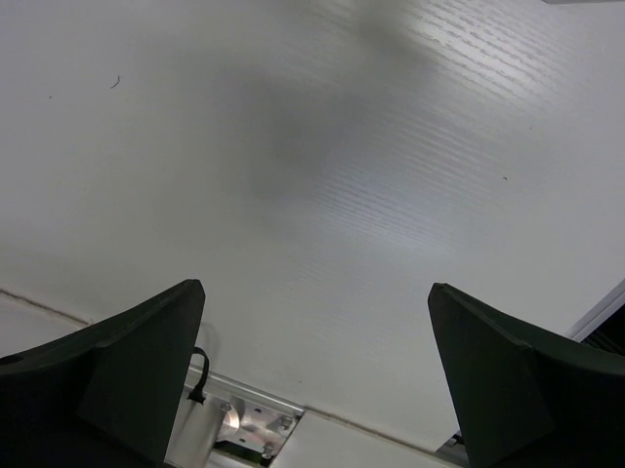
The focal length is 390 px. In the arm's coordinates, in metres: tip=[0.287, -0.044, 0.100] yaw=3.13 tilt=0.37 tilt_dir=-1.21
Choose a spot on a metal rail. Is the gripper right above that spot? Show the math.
Metal rail: pixel (244, 424)
Spot straight below the gripper: (339, 183)
Gap right in the picture: about -0.079 m
Gap up in the picture: about -0.233 m
Picture right, in the arm's axes = (cos(yaw), sin(yaw)) = (cos(3.13), sin(3.13)) = (-1.000, 0.012)
Picture up, in the arm's axes = (-sin(yaw), cos(yaw)) = (-0.012, -1.000)
Move = gap right * picture right + gap up * picture up = -0.079 * (-1.000, 0.012) + (-0.233) * (-0.012, -1.000) = (0.082, 0.232) m
Target = tip + move = (0.287, -0.044) + (0.082, 0.232) = (0.369, 0.188) m
Distance to move = sqrt(0.082^2 + 0.232^2) = 0.246 m
Lined up (within 0.02 m)? 0.246 >= 0.02, so no
